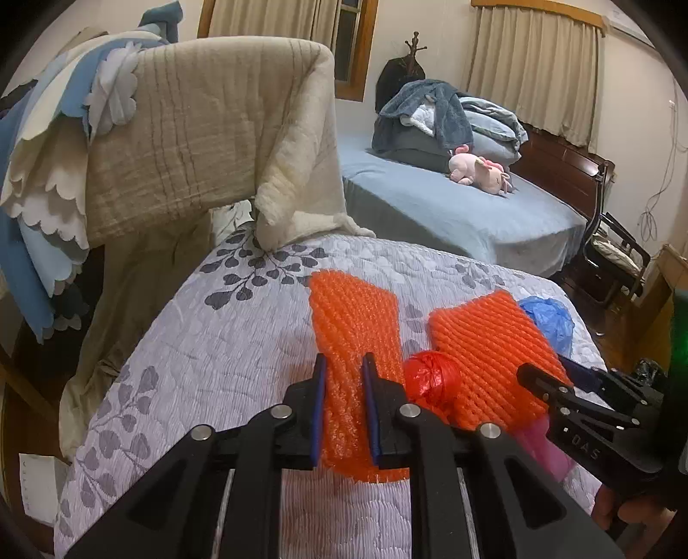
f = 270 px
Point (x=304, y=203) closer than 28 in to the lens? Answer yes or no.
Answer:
yes
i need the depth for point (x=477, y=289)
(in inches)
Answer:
12.8
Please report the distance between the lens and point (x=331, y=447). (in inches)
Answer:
3.5
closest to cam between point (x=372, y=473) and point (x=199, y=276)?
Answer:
point (x=372, y=473)
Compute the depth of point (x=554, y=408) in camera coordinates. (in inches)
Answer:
4.5
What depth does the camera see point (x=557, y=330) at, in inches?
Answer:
8.6
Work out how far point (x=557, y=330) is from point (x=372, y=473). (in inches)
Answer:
10.2
